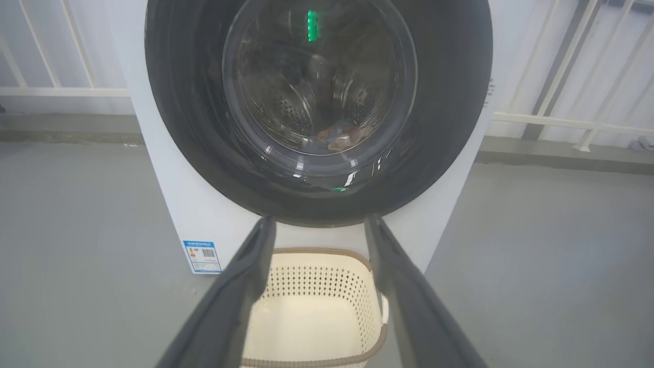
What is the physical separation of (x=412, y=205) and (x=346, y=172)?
16.4 centimetres

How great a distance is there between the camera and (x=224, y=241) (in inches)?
21.09

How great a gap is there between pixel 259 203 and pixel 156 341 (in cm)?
35.9

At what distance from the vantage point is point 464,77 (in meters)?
0.336

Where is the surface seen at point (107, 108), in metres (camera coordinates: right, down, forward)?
(-1.064, -0.345, 1.153)

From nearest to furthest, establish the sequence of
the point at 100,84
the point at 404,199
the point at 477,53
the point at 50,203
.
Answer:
1. the point at 477,53
2. the point at 404,199
3. the point at 50,203
4. the point at 100,84

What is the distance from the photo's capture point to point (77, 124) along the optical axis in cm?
111.4

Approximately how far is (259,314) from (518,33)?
68.9 centimetres

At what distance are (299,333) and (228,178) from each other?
35.4cm

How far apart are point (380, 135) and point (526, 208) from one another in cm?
90.1

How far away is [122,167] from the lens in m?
0.969

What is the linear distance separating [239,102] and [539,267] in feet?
2.931

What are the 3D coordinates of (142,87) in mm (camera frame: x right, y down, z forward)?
(-277, -138, 362)

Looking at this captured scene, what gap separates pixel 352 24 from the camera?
35.1 cm

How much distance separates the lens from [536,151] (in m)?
1.322

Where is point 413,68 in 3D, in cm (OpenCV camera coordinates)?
(12.4, -15.9, 35.3)

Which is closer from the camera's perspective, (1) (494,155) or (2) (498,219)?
(2) (498,219)

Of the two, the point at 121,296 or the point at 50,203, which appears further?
the point at 50,203

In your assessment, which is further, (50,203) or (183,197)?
(50,203)

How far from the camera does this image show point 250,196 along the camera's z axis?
0.428m

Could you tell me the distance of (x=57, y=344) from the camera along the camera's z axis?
1.465 feet

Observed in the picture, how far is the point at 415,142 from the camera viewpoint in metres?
0.394

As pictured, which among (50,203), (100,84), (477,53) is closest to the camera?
(477,53)
